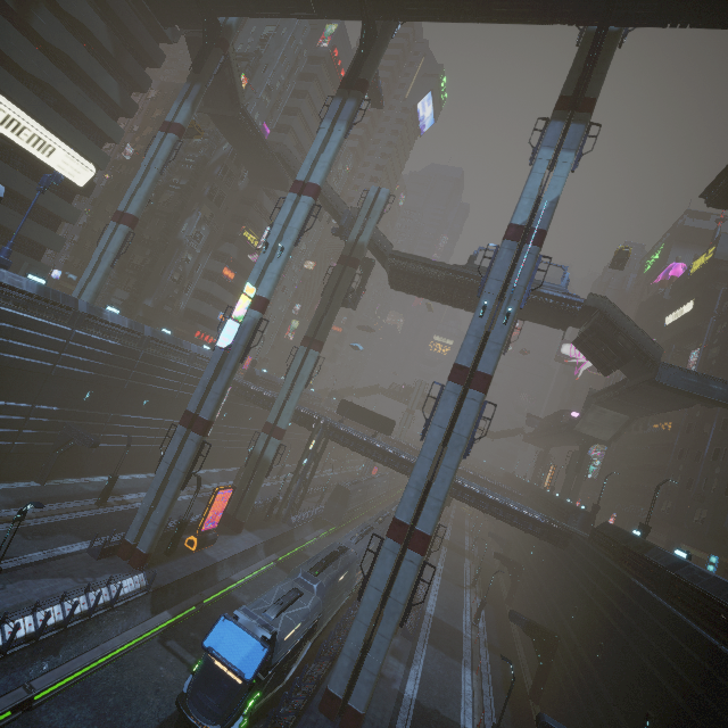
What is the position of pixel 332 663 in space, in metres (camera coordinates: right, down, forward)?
(-1.85, 17.69, 21.48)

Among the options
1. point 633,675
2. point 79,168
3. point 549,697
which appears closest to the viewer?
point 633,675

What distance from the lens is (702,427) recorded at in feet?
126

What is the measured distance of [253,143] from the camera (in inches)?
1682

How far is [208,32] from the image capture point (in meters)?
31.7

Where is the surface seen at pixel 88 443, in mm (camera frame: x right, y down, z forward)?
(-20674, 5925, 27281)

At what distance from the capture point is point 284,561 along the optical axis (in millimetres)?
34094

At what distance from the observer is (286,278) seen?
68625 mm

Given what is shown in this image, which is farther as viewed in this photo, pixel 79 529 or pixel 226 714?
pixel 79 529

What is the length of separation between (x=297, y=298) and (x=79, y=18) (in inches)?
1999

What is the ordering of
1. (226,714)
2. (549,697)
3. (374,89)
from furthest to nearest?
(374,89) → (549,697) → (226,714)

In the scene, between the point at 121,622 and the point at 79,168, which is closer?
the point at 121,622

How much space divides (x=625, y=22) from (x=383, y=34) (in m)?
15.9

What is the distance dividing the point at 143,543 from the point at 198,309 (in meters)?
33.3

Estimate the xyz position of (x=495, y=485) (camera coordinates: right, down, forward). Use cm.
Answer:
(2225, 2052, 6166)

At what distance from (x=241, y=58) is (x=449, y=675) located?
2737 inches

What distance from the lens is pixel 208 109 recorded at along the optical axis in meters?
39.8

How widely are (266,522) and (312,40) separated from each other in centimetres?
6804

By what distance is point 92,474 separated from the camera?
3231cm

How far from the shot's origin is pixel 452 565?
4925cm

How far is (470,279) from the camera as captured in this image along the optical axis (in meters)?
34.0

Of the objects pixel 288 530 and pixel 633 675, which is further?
pixel 288 530

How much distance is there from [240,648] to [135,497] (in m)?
23.0
